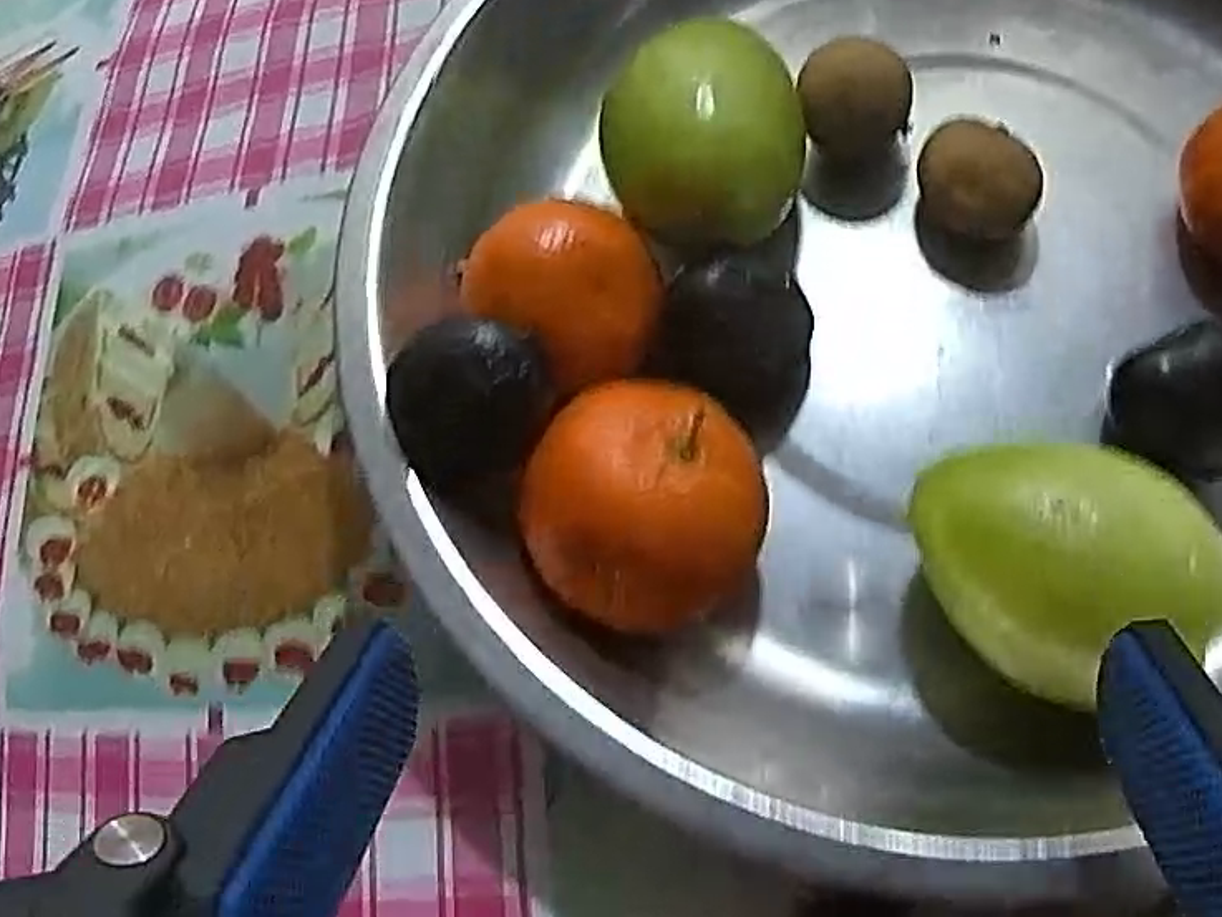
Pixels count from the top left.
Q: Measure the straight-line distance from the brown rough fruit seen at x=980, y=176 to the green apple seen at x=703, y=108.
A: approx. 2.0 inches
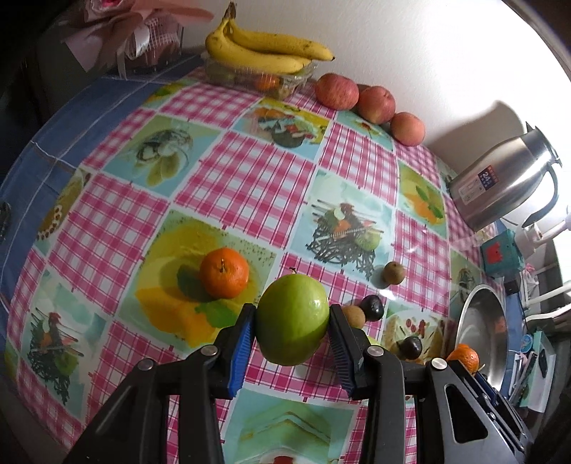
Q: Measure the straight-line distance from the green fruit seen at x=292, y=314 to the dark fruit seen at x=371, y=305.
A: approx. 4.6 inches
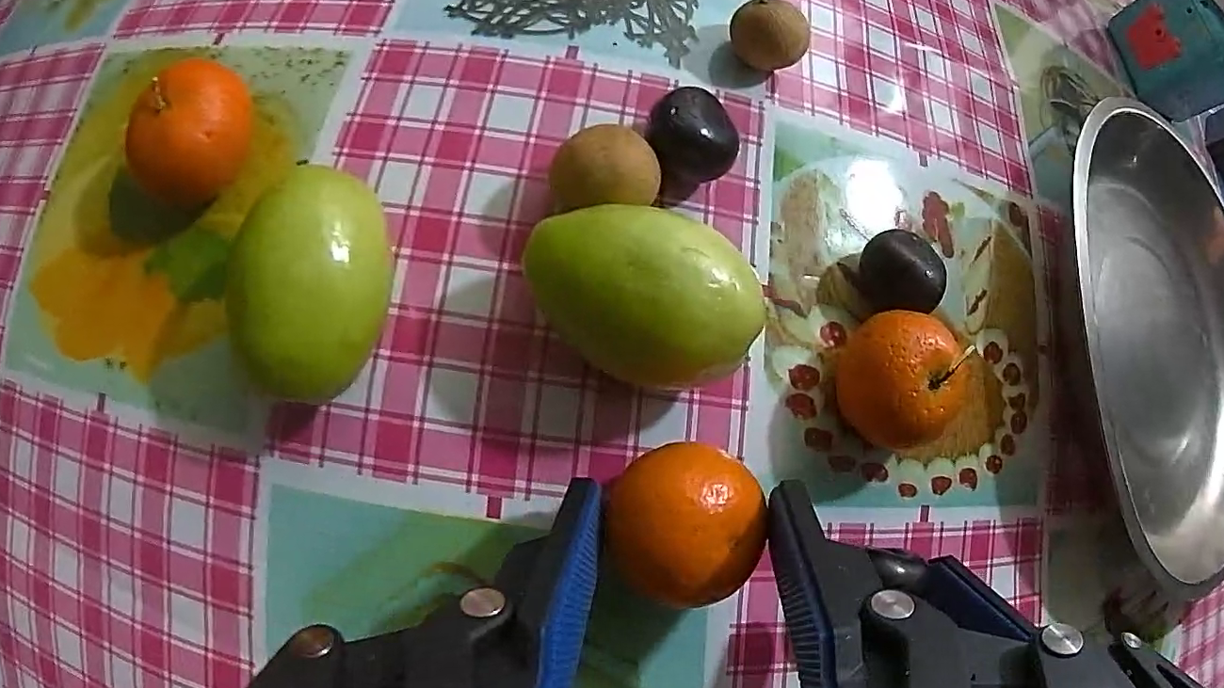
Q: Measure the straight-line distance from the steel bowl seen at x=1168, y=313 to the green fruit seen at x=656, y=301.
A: approx. 11.0 inches
